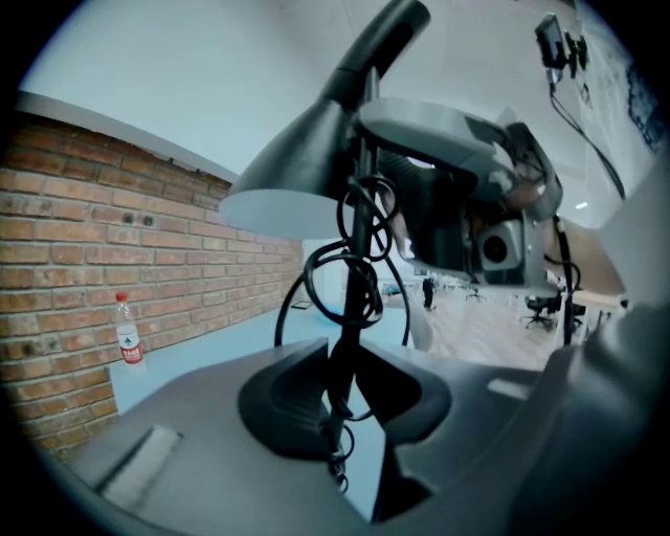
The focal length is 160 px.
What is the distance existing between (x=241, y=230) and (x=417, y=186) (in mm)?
817

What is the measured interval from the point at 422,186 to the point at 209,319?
0.81 m

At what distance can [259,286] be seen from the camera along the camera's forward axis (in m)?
0.84

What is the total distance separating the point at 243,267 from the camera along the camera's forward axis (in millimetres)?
734

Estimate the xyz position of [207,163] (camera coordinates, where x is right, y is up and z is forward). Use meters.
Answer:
(-0.461, 0.368, 0.415)

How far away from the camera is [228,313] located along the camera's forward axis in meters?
0.65

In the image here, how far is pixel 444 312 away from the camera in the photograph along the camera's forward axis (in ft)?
9.73

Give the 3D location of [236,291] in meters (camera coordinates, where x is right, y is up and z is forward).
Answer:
(-0.490, -0.127, 0.695)

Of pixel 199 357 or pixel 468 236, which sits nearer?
pixel 468 236

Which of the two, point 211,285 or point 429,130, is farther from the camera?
point 211,285

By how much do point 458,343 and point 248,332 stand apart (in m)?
2.36

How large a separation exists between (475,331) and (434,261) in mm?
2961

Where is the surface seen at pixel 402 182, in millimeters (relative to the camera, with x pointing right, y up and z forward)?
(46, 57, 96)

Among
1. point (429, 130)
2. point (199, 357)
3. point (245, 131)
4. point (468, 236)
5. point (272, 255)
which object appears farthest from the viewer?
point (272, 255)

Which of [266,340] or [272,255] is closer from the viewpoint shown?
[266,340]

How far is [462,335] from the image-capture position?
186.1cm

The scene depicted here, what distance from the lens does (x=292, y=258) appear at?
114.6 cm

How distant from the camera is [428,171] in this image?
96 millimetres

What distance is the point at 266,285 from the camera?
2.942 ft

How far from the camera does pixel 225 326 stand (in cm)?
62.7

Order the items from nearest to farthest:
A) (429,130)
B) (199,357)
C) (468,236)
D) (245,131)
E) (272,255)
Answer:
1. (429,130)
2. (468,236)
3. (199,357)
4. (245,131)
5. (272,255)

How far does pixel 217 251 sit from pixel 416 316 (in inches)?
57.03

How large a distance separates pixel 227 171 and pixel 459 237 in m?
0.73
